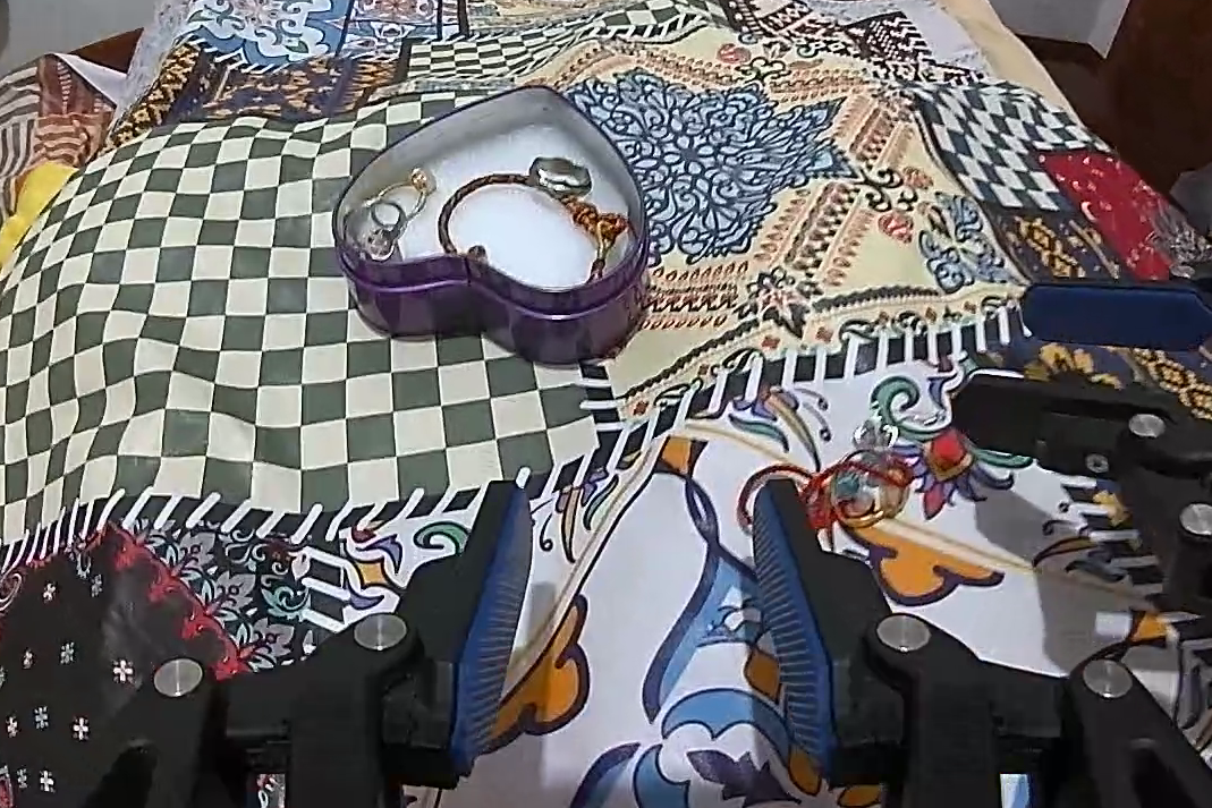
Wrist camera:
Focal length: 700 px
Question: Tell me how wide the purple heart-shaped box is.
Answer: 9.5 centimeters

Question: From the camera, how far is the patchwork bedspread at (179, 452)?
Answer: 16.6 centimeters

Question: Calculate the distance from the purple heart-shaped box at (438, 294) to the patchwork bedspread at (179, 452).
Answer: 9.3 centimeters

